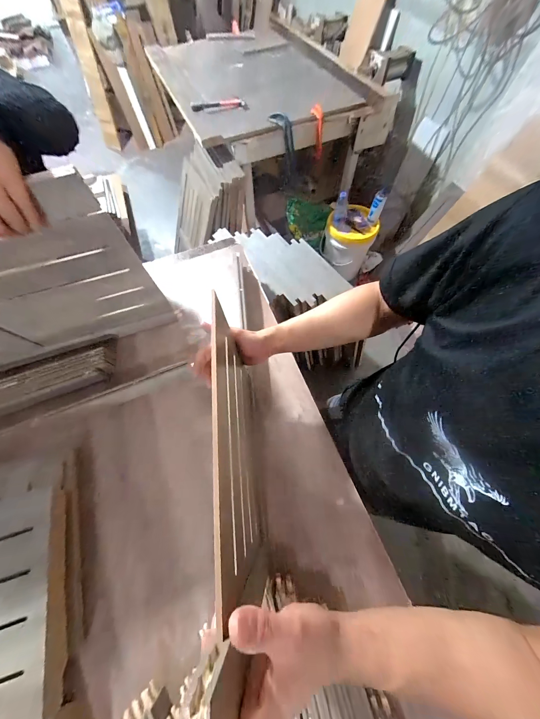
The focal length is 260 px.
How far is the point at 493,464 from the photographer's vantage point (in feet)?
0.764

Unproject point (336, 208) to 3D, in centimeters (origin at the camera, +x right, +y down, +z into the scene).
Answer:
(37.3, -84.2, 144.9)

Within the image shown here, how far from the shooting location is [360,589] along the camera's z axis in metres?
0.444

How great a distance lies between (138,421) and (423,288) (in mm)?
592

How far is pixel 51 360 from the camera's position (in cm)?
59.7

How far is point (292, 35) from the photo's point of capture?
1487mm

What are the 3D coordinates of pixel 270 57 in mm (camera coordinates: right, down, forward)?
(3, -1711, 1468)

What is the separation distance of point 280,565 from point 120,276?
0.602 metres

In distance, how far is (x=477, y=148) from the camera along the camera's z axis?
1119 mm

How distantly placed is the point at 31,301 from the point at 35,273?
7.8 centimetres

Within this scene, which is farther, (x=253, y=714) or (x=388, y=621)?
(x=388, y=621)

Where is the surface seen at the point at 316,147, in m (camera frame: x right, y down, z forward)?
(0.235, -1.070, 1.311)

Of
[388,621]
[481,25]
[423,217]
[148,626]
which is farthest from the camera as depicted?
[423,217]

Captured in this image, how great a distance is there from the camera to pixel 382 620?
254 mm

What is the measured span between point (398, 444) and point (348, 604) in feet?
0.998

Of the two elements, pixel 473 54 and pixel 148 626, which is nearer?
pixel 148 626

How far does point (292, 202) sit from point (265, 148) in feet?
1.661

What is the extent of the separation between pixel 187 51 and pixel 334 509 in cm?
237.3

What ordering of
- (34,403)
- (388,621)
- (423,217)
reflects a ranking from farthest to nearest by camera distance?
(423,217) > (34,403) > (388,621)

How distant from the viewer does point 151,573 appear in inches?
18.70

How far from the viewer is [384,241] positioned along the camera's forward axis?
176.8cm

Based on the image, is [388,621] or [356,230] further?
[356,230]

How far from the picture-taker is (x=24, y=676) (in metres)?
0.352
